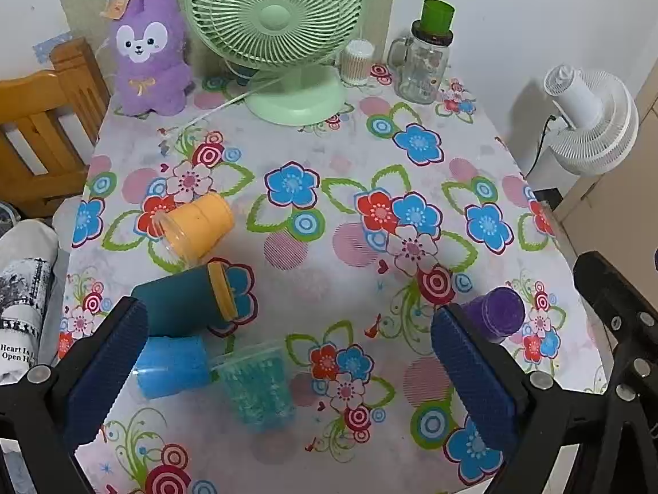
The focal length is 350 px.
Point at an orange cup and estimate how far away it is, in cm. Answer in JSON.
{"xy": [196, 226], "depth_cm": 38.3}
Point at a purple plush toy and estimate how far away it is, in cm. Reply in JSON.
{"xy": [148, 37], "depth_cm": 48.5}
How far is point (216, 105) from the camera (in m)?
0.593
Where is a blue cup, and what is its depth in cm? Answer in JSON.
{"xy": [170, 366], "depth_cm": 29.3}
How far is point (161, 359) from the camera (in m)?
0.294
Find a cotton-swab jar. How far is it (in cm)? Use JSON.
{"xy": [355, 65], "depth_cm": 59.5}
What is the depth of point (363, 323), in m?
0.376
